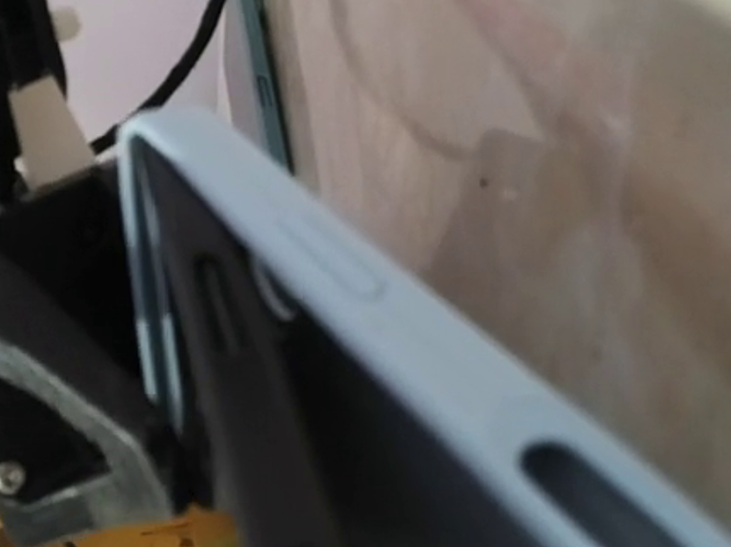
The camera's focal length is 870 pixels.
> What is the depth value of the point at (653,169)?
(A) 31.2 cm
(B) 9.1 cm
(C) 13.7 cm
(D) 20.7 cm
(B) 9.1 cm
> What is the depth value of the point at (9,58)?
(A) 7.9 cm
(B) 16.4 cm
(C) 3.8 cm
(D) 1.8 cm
(B) 16.4 cm
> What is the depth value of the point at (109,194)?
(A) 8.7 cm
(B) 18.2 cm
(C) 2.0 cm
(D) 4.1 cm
(B) 18.2 cm
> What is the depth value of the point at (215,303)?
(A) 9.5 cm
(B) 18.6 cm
(A) 9.5 cm
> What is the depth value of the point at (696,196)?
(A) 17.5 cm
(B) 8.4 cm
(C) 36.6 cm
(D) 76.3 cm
(B) 8.4 cm
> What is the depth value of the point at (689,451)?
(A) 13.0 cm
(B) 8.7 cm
(B) 8.7 cm
